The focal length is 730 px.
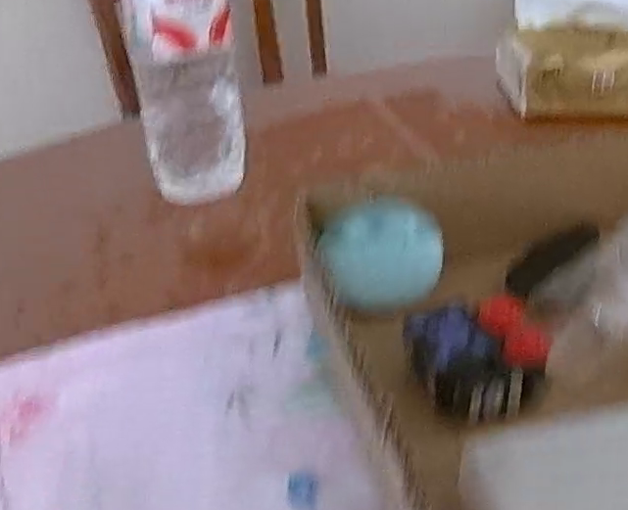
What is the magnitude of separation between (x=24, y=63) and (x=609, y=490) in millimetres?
1186

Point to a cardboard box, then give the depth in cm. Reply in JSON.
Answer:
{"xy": [397, 440], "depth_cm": 21.0}

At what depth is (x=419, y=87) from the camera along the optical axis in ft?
2.023

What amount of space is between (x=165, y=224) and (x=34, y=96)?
2.814ft

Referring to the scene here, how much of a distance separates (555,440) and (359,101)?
1.393 feet

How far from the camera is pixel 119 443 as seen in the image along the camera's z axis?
0.311 m

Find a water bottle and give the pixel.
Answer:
(181, 39)

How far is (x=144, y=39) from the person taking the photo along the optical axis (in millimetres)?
428

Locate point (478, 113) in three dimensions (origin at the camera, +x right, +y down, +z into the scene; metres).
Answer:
(0.129, -0.116, 0.568)

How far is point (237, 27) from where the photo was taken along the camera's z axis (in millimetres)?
1199

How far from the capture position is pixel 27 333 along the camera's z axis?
392 millimetres

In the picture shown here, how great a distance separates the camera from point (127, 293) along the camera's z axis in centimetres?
41.2

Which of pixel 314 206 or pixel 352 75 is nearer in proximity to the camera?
pixel 314 206

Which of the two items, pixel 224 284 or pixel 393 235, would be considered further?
pixel 224 284

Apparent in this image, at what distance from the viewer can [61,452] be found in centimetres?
30.8

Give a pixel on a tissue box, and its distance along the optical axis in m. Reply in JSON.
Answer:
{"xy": [588, 49], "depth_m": 0.531}

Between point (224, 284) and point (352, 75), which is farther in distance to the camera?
point (352, 75)

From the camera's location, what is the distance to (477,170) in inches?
14.10

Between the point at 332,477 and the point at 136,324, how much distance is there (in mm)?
154

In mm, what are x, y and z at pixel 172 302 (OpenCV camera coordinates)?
(-78, 25, 399)
